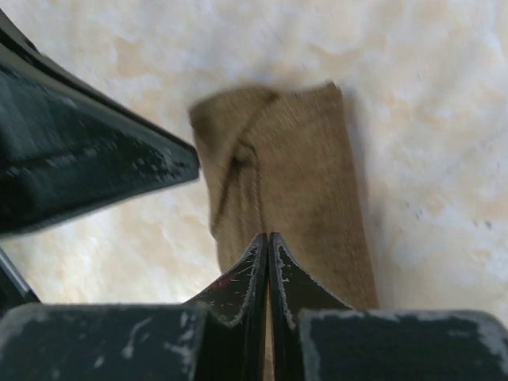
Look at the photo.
[INFO] the cloth at (269, 132) depth along approach from fingertips (millimetres): 56
